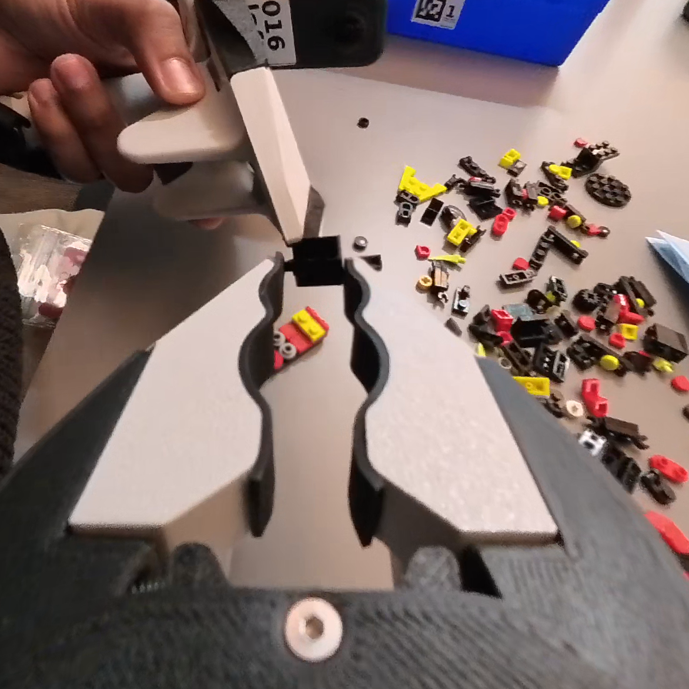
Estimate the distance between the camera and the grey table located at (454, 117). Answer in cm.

About 36.2 cm

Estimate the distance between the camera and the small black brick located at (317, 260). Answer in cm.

About 14.8 cm

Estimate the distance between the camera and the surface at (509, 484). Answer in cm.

About 7.3 cm

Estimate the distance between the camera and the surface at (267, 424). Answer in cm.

About 8.0 cm

